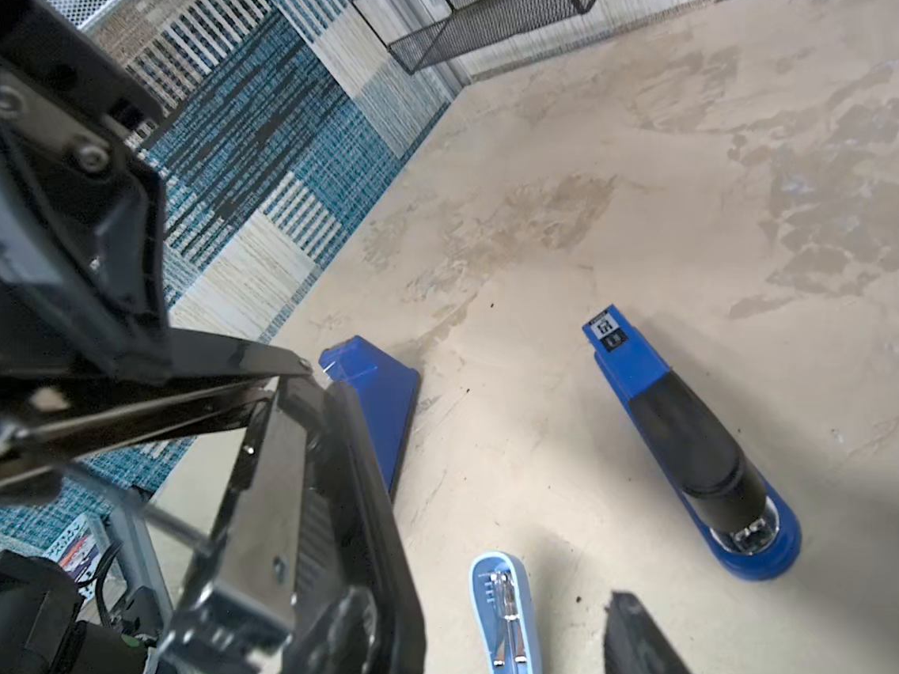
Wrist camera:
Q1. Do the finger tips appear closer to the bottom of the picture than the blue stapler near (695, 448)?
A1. Yes.

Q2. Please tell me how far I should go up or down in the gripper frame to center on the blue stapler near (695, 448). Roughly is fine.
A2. The up/down offset of the blue stapler near (695, 448) from the tool axis, in gripper coordinates, is 5 centimetres down.

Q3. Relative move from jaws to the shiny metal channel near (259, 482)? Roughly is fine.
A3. Left by 5 centimetres, up by 1 centimetre and forward by 3 centimetres.

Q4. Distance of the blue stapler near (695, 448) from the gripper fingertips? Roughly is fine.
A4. 14 centimetres.

